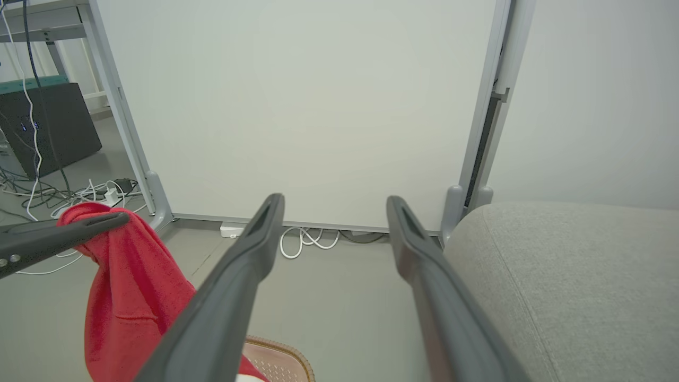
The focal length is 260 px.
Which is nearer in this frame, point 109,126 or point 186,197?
point 186,197

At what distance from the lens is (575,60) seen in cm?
53.3

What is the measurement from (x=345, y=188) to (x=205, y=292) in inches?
28.00

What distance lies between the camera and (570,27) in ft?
1.67

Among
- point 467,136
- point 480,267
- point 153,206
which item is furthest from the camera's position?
point 153,206

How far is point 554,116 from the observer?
0.60 meters

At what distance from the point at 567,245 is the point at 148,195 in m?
1.28

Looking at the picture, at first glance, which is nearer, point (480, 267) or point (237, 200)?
point (480, 267)

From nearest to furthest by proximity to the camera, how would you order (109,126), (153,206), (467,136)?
(467,136)
(153,206)
(109,126)

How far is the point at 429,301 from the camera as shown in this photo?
0.07 metres

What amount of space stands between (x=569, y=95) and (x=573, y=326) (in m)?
0.57

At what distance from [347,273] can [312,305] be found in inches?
5.76

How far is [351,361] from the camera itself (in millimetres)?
547

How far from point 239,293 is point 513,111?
734mm

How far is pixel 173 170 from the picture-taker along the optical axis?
2.722ft

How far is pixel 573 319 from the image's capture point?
23.7cm

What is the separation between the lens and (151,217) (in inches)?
41.17

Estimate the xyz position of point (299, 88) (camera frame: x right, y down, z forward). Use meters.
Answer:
(-0.096, -0.256, 0.652)

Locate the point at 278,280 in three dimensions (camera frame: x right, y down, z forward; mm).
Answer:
(-171, 263, 747)

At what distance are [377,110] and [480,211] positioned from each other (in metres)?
0.34

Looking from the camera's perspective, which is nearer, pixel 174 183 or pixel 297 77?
pixel 297 77

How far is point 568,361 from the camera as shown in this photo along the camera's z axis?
0.688 feet

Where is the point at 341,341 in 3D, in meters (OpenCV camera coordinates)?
(0.009, 0.348, 0.586)
